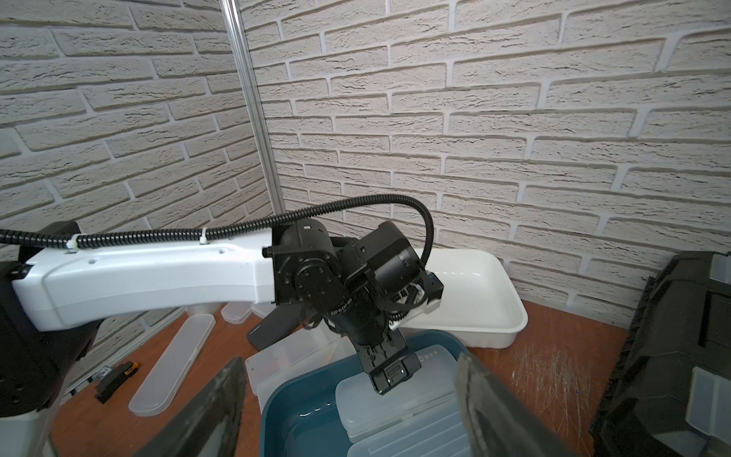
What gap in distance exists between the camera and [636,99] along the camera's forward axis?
40.9 centimetres

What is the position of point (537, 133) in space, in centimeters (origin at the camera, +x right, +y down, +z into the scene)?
(35.7, -16.4, 49.4)

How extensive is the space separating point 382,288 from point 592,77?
496mm

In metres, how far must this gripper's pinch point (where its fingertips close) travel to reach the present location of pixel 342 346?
0.48

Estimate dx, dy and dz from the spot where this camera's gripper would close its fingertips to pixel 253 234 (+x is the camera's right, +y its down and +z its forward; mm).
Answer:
(-92, -42, 141)

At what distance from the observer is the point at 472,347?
1.665ft

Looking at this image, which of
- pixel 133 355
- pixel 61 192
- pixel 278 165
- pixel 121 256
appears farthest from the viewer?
pixel 278 165

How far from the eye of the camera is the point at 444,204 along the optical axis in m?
0.66

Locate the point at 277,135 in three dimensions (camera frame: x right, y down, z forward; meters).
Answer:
(-0.260, -0.284, 0.884)

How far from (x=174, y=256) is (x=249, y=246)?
0.06m

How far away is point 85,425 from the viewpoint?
1.563 ft

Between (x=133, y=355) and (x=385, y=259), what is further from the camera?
(x=133, y=355)

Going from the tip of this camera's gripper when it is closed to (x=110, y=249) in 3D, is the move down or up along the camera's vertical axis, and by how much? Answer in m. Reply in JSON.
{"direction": "up", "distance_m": 0.032}

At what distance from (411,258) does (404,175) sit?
1.526 feet

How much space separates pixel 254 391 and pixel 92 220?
511mm

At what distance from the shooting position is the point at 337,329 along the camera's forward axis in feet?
0.97

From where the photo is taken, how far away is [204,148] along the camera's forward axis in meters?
0.77

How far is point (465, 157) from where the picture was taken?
22.93 inches

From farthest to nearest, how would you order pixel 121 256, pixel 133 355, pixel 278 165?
1. pixel 278 165
2. pixel 133 355
3. pixel 121 256

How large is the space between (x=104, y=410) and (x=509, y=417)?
733 millimetres

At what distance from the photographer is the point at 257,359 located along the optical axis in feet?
1.73

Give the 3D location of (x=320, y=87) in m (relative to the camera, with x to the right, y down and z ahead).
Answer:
(-0.091, -0.355, 0.714)

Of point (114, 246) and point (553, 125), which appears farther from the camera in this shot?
point (553, 125)

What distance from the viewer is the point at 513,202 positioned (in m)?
0.57

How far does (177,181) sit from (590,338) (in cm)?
103.2

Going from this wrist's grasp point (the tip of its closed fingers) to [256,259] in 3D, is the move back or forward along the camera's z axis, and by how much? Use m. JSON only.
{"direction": "forward", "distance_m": 0.116}

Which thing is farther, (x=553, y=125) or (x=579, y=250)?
(x=579, y=250)
